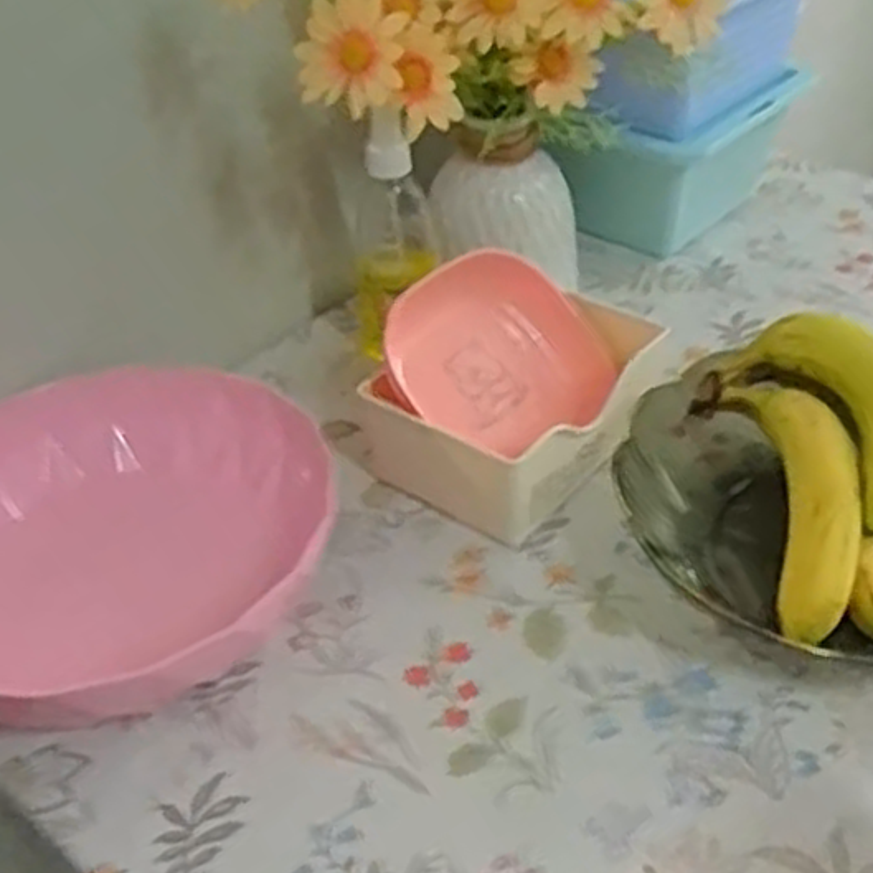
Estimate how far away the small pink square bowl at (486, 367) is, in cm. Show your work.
Edge pixels: (459, 256), (579, 429)
Actual size ≈ 12.5 cm
Size in pixels = √((579 - 459)² + (429 - 256)²) = 211 px
Focal length ≈ 1140 px
Depth = focal length × actual size / size in pixels = 1140 × 12.5 / 211 = 67.5 cm
